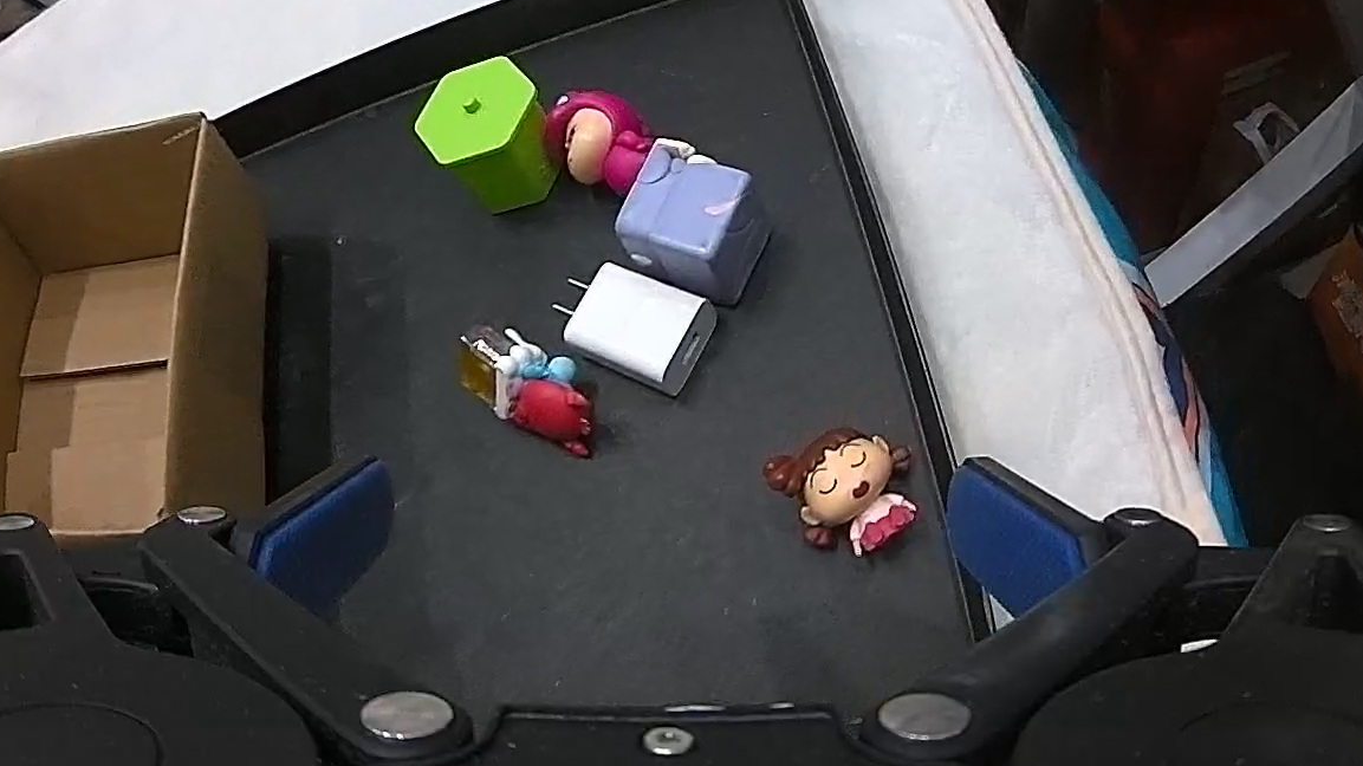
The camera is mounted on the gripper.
Q1. Which 3D move takes the purple cube @ 692,225 to the green hexagonal container @ 481,123, stated as camera left/right, up/down and forward/back distances? A rough figure will do.
A1. 81 mm to the left, 41 mm up and 43 mm forward

Q2. Is the purple cube @ 692,225 too wide to fit between gripper fingers opened all the way to 100 mm? True or false?
A2. false

Q3. left or right: which way should the cardboard box @ 88,326 move to be centred horizontally in the shot?
A3. right

Q4. I need the black tray @ 646,572 at the cardboard box @ 88,326. Do I move it left or right in the picture?
A4. left

